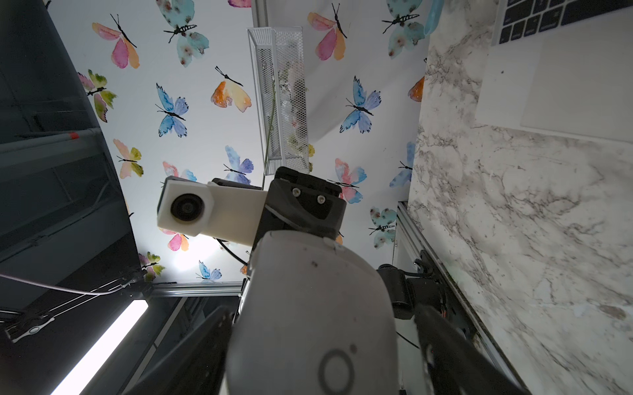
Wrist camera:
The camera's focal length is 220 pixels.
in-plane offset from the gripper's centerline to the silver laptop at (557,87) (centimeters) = right 23.5 / up 8.1
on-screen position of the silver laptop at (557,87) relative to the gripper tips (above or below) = above
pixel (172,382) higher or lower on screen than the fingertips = lower
